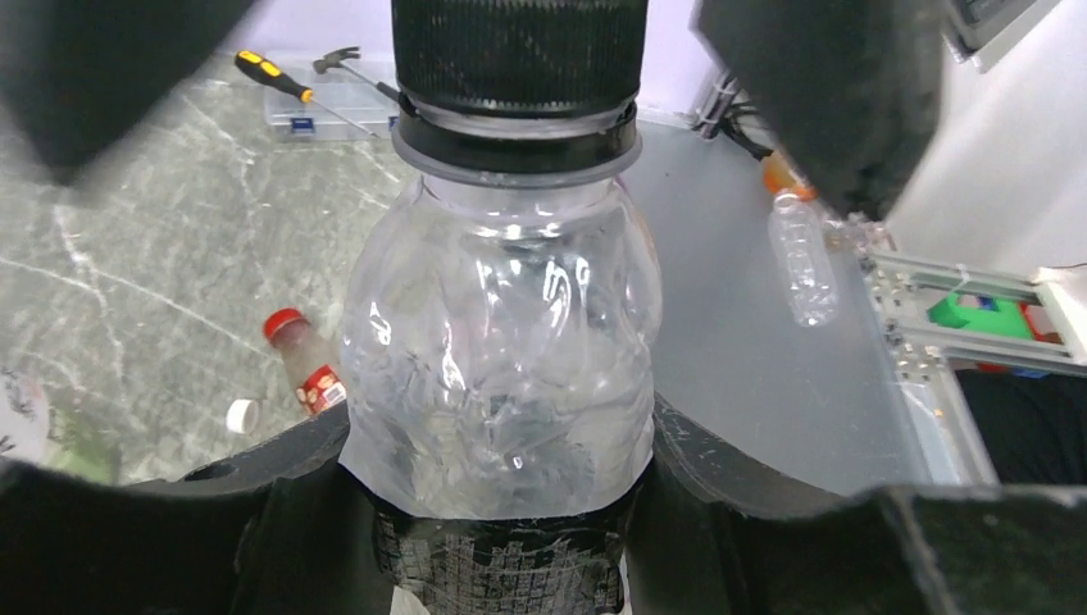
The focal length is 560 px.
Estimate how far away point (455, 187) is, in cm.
7.0
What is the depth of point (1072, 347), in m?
0.755
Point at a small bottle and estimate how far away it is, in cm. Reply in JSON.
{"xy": [307, 352], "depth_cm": 55.3}
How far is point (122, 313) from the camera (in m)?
0.540
